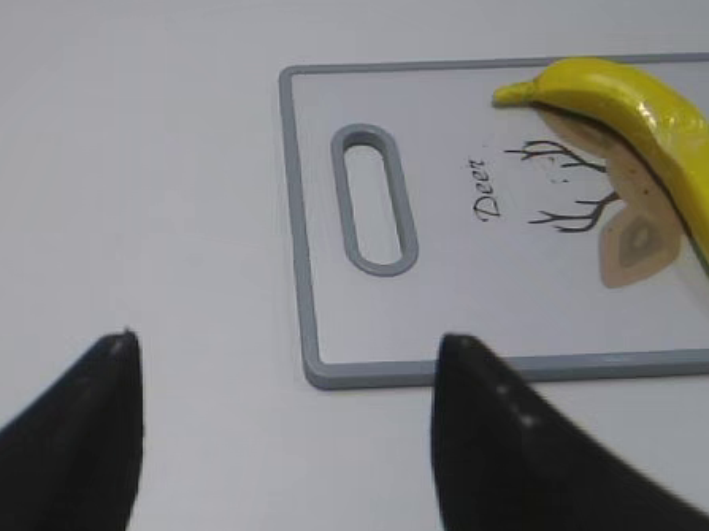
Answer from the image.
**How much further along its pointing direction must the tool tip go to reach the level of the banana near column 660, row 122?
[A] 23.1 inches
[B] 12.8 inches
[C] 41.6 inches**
[B] 12.8 inches

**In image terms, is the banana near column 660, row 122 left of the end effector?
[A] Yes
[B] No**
[B] No

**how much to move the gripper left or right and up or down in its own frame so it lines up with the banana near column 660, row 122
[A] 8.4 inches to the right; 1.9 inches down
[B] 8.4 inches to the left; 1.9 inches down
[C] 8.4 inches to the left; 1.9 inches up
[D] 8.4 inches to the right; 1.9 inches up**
[A] 8.4 inches to the right; 1.9 inches down

